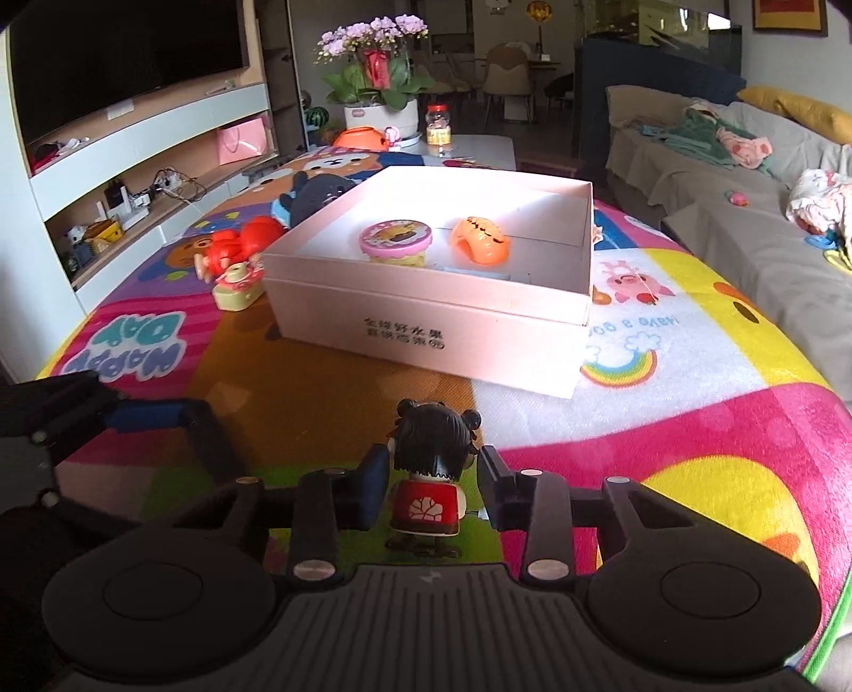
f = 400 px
How wide should I open the fingers to get around the orange toy located at (480,240)? Reply in plain English.
I'd say 5.4 cm.

which of the flower pot located at (381,115) and the sofa located at (710,197) does the camera see from farther away
Reply in plain English.
It's the flower pot.

What is the depth value of the pink round toy located at (394,240)? Reply in plain English.
That's 27.7 cm.

Who is nearer to the camera, the pink box located at (426,325) or the orange toy located at (480,240)? Reply in plain English.
Going with the pink box.

